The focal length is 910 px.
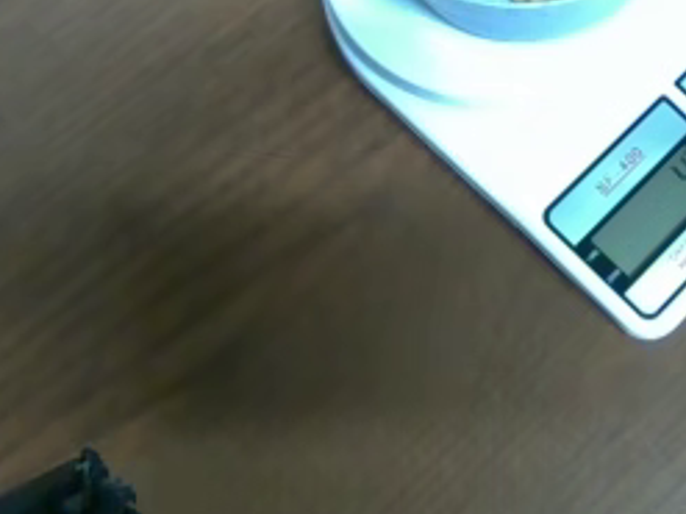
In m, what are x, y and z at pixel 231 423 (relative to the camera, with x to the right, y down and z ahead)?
(-0.038, 0.060, 0.351)

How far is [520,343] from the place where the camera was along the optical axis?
33.1cm

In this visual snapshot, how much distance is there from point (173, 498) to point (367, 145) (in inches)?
5.84

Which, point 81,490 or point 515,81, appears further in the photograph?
point 515,81

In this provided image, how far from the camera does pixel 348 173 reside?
0.369m

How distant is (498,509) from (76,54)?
0.260 m

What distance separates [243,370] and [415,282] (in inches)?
2.79

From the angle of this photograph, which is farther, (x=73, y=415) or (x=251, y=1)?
(x=251, y=1)

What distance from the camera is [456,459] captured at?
0.326 metres

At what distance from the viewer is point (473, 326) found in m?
0.338

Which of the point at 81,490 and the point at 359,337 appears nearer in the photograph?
the point at 81,490

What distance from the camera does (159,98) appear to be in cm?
39.9

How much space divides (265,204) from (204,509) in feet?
0.378

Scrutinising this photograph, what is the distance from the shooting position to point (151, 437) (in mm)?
357

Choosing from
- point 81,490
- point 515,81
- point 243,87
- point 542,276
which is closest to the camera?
point 81,490

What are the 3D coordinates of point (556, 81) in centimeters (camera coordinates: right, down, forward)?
(7.8, -6.4, 32.2)

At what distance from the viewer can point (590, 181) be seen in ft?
1.049

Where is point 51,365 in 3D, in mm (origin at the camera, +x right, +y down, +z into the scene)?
(-105, 40, 376)

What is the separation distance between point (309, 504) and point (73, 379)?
103 millimetres

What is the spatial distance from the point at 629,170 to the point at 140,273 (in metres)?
0.192

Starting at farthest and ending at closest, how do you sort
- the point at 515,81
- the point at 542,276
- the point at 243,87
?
the point at 243,87 → the point at 542,276 → the point at 515,81

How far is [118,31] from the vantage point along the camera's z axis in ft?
1.359

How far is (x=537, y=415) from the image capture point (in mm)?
323
